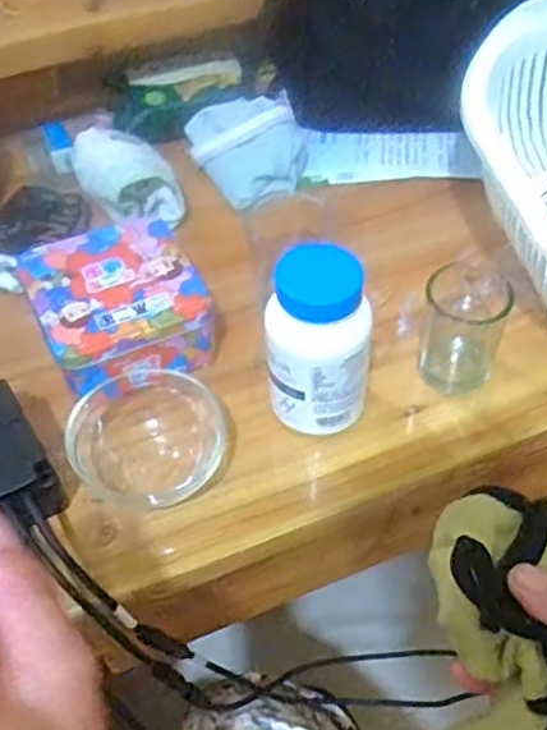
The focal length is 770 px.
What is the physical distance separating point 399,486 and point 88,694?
25.3 centimetres

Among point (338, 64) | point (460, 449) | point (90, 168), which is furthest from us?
point (338, 64)

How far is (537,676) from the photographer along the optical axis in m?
0.32

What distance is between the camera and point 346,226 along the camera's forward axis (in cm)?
62.5

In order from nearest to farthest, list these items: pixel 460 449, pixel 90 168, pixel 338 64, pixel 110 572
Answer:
pixel 110 572 < pixel 460 449 < pixel 90 168 < pixel 338 64

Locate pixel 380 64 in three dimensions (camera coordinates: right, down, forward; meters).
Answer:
(0.088, -0.238, 0.662)

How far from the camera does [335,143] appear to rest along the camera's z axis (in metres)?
0.67

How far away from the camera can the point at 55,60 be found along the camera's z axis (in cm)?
61.1

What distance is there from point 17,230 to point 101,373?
17.5 cm

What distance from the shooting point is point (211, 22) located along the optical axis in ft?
2.05

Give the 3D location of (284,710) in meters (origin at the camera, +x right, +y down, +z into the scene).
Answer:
(0.007, 0.258, 0.551)

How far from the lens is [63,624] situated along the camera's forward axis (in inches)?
10.36

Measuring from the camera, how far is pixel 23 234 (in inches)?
23.78

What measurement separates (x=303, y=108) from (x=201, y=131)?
0.294 ft

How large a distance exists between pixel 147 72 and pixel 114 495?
38.8cm

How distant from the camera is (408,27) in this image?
2.126 feet

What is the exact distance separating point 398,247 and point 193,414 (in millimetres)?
224

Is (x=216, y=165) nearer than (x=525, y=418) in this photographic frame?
No

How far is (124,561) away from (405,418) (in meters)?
0.20

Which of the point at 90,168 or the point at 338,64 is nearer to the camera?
the point at 90,168

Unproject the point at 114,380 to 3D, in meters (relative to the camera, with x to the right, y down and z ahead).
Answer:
(-0.097, 0.011, 0.486)

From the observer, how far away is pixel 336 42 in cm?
64.9

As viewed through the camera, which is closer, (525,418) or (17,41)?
(525,418)
